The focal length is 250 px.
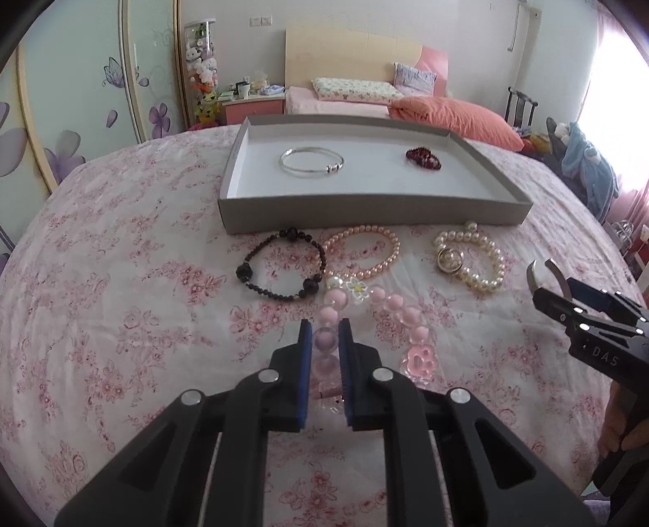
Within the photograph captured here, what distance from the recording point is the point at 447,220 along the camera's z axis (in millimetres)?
214

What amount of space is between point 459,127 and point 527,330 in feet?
3.970

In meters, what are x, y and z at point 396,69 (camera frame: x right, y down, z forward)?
(0.612, -1.649, 1.620)

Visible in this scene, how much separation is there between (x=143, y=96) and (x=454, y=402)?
177.0 cm

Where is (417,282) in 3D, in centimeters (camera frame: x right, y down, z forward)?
(6.7, 1.4, 17.4)

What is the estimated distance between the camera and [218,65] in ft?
4.774

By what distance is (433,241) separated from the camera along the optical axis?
0.201 metres

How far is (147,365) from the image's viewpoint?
118 millimetres

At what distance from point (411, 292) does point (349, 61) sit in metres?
2.212

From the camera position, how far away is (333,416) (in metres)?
0.114

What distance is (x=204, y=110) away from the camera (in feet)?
5.176

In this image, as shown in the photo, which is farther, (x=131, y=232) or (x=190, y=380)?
(x=131, y=232)

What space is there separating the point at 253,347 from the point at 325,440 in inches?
2.59

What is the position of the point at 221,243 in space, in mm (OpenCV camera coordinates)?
(-80, -16, 186)

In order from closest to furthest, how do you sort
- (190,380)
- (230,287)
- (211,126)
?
(190,380)
(230,287)
(211,126)

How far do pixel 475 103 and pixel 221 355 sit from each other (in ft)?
10.375

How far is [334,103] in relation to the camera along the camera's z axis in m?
1.429

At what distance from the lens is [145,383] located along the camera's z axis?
0.362 feet

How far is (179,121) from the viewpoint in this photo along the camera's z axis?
5.209ft

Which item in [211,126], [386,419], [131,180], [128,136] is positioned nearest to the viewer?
[386,419]

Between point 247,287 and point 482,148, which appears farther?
point 482,148

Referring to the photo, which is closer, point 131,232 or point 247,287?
point 247,287

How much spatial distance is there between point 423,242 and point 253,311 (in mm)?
146
